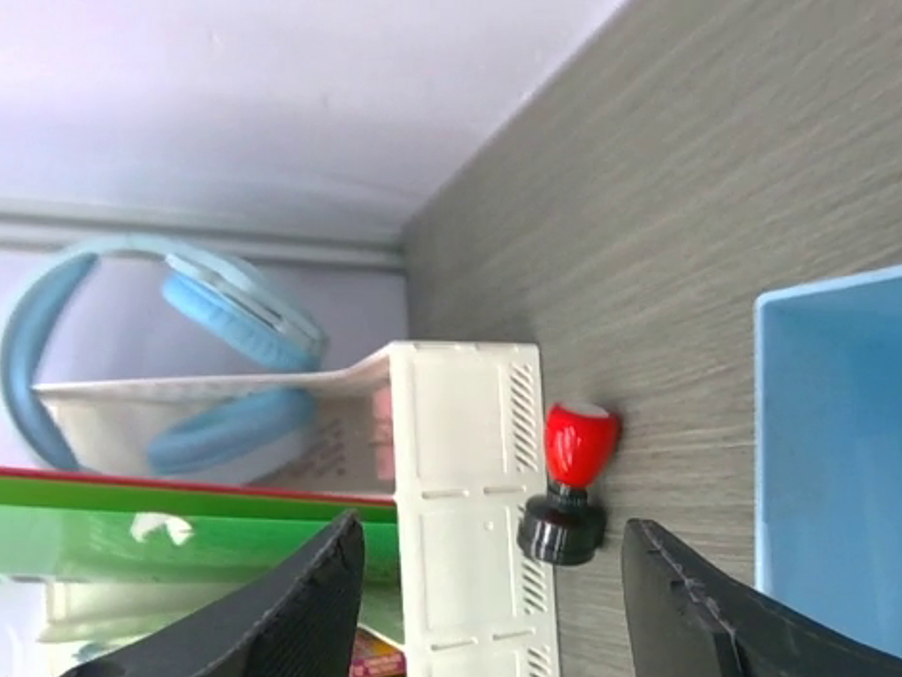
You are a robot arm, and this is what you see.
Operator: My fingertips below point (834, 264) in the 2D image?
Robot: yes
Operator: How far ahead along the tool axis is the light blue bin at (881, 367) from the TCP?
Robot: 65 mm
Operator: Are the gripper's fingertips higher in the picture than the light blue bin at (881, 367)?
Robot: no
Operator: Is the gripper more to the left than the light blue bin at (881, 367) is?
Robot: yes
